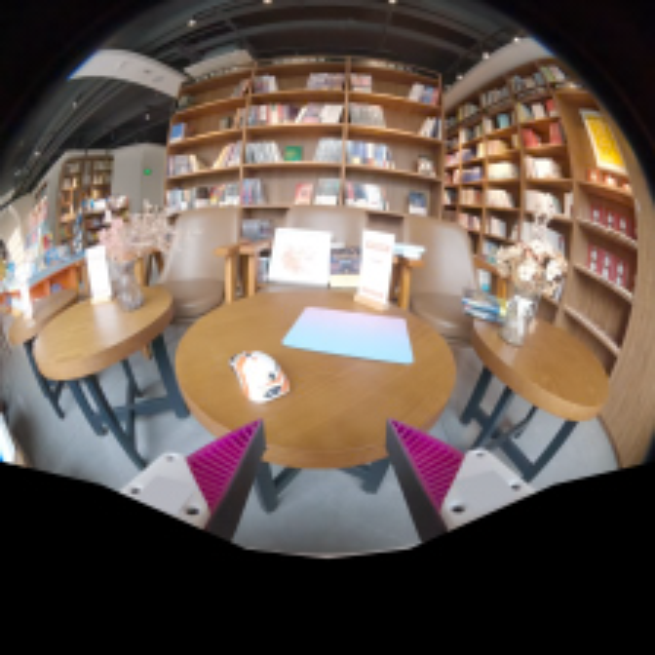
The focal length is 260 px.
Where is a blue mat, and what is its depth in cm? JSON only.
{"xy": [349, 337], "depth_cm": 54.8}
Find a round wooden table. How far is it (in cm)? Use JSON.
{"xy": [317, 396], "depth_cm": 38.1}
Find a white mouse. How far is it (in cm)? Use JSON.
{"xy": [261, 375], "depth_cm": 36.1}
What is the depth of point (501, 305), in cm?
71.7
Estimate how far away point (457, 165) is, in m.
3.007
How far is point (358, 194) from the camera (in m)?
1.902
